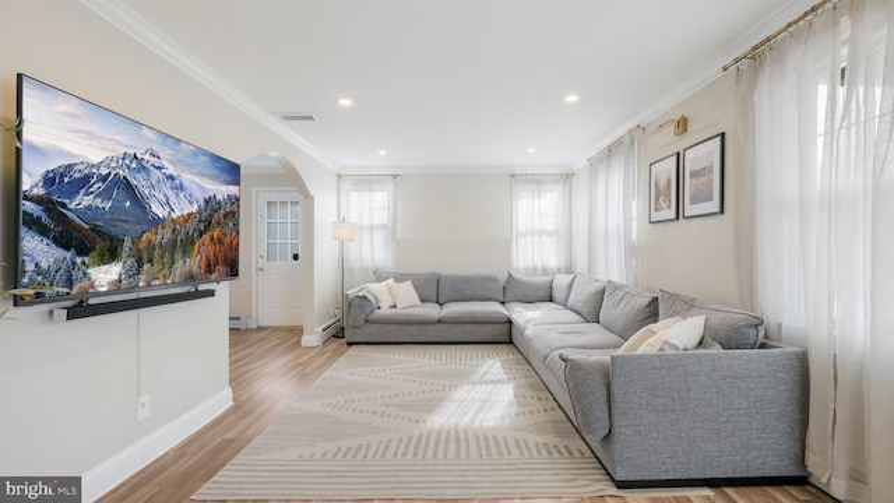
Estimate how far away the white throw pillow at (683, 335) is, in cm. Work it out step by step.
Endpoints: (663, 339), (703, 338)
Physical span ≈ 22.7 cm
Span in the image = √((703 − 663)² + (339 − 338)²) = 40 px
Focal length ≈ 370 px
Distance = focal length × physical span / span in the image = 370 × 22.7 / 40 = 210.0 cm
